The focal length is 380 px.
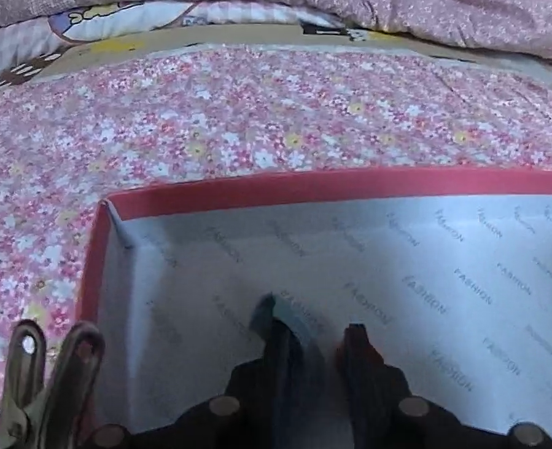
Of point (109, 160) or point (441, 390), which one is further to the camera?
point (109, 160)

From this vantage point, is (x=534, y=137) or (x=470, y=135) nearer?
(x=470, y=135)

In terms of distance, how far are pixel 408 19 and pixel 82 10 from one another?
21.37 inches

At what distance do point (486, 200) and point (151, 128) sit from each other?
0.22 m

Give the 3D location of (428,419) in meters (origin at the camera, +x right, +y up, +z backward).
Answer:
(0.032, -0.042, -0.067)

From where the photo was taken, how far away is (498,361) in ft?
0.43

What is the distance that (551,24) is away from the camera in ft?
1.38

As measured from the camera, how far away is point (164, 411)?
0.380ft

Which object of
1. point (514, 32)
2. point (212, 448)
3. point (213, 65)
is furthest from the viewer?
point (514, 32)

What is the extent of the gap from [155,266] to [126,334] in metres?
0.03

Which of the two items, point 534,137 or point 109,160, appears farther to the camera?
point 534,137

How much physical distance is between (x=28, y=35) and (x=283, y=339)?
68.9cm

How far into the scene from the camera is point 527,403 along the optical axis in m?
0.12

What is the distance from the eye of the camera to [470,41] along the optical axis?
50.2cm

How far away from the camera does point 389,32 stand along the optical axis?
1.844 ft

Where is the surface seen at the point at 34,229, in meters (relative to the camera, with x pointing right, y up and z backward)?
(-0.132, -0.001, -0.174)

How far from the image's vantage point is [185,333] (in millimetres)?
135

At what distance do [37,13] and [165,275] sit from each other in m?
0.63

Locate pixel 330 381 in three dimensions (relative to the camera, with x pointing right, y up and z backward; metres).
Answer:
(0.019, -0.056, -0.126)

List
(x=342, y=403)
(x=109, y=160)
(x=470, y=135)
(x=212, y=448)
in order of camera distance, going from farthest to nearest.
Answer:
1. (x=470, y=135)
2. (x=109, y=160)
3. (x=342, y=403)
4. (x=212, y=448)

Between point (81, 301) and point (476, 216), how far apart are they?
182 millimetres

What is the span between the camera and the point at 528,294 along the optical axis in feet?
0.49

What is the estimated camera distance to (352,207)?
162 mm
